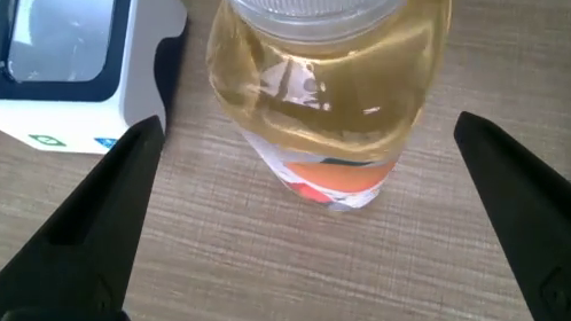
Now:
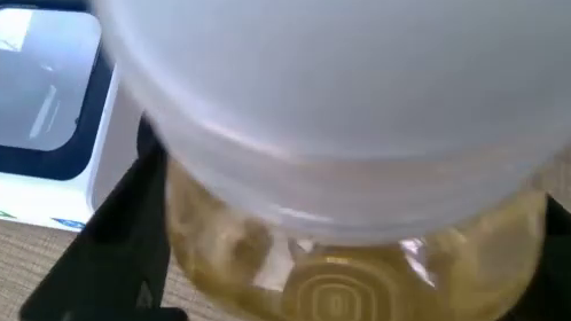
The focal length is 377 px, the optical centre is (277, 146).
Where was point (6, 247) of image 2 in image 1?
[60, 173]
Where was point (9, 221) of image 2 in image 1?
[61, 152]
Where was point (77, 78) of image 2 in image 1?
[101, 24]
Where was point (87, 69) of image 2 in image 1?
[108, 16]
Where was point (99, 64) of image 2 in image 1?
[117, 10]
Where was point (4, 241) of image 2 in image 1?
[58, 168]
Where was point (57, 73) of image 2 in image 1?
[85, 22]
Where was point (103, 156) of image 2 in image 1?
[128, 81]
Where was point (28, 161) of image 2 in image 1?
[71, 90]
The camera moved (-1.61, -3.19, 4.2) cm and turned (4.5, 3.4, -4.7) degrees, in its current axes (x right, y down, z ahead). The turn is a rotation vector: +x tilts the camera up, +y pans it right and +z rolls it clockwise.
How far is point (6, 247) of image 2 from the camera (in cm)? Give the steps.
Match in image 1: (60, 173)
Lens distortion: small
Without the rotation = (60, 173) rotated by (-4.5, -3.4, 4.7) degrees = (25, 185)
Shift in y = 185 - 247 = -62 px
Pixels from centre = 185 - 146 = 39 px
Depth = (focal length · move down - pixels from centre · move ahead) / shift = (377 · (-3.19) - 39 · 4.2) / (-62) = (-1202.63 - 163.8) / (-62) = -1366.43 / (-62) = 22.0 cm
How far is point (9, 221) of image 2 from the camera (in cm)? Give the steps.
Match in image 1: (61, 152)
Lens distortion: small
Without the rotation = (61, 152) rotated by (-4.5, -3.4, 4.7) degrees = (29, 163)
Shift in y = 163 - 221 = -58 px
Pixels from centre = 163 - 146 = 17 px
Depth = (focal length · move down - pixels from centre · move ahead) / shift = (377 · (-3.19) - 17 · 4.2) / (-58) = (-1202.63 - 71.4) / (-58) = -1274.03 / (-58) = 22.0 cm
